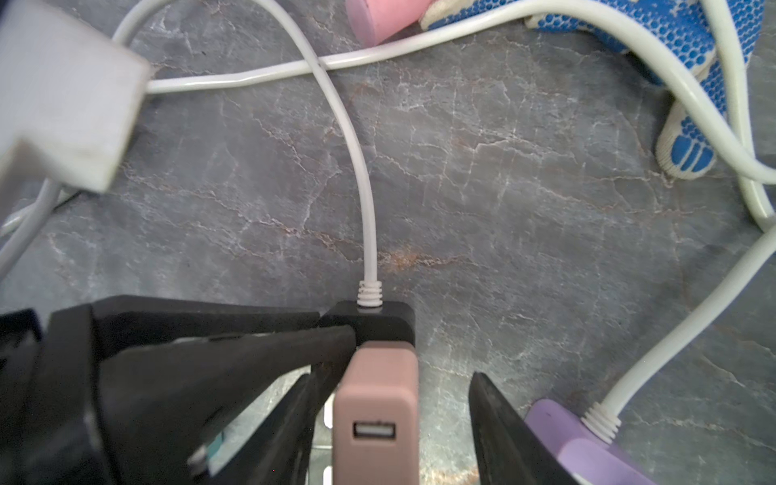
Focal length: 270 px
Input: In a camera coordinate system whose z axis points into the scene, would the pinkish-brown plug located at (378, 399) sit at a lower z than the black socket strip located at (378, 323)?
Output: yes
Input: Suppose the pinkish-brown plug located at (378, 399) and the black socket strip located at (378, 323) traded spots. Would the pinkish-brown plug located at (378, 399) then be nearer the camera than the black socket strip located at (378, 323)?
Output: no
